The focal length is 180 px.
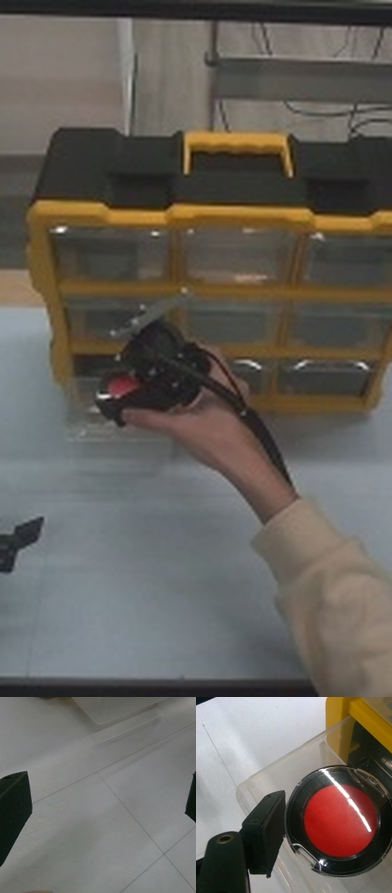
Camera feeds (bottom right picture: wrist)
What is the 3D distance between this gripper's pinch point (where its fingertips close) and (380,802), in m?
0.04

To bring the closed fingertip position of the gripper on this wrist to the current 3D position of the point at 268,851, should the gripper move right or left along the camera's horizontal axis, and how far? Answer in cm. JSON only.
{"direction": "left", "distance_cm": 3.7}

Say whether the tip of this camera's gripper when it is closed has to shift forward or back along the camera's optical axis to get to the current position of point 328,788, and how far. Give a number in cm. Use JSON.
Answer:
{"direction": "back", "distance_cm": 2.6}

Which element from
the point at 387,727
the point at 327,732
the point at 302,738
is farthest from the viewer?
the point at 302,738

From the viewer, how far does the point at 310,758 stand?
151 millimetres

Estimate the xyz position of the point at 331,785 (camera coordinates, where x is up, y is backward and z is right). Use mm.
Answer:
(5, -84, 18)

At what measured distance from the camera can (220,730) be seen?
30.5 cm

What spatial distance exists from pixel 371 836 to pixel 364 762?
0.495 ft

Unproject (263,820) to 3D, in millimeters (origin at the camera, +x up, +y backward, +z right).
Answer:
(-10, -70, -11)

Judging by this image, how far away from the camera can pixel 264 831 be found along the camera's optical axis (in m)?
0.07

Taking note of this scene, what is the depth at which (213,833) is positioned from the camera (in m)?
0.23

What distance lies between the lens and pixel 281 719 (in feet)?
0.97

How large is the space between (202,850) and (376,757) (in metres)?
0.23

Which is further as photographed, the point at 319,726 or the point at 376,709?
the point at 319,726

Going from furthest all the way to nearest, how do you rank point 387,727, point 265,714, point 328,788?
point 265,714, point 387,727, point 328,788

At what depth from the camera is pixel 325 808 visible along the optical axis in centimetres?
8.2

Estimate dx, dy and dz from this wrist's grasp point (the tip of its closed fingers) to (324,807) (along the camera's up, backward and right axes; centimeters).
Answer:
(0.0, 2.7, -1.3)

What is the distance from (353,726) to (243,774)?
0.17 meters

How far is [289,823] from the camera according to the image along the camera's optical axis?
84 mm

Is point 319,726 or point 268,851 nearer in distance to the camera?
point 268,851

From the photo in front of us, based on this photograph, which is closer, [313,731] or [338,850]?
[338,850]

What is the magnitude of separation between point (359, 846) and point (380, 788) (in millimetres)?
28

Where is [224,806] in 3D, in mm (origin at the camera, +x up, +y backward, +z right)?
(-14, -248, -89)

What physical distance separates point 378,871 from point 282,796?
155mm

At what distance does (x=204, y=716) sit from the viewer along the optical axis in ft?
1.06

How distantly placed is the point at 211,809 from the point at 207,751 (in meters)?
0.10

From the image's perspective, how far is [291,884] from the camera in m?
0.20
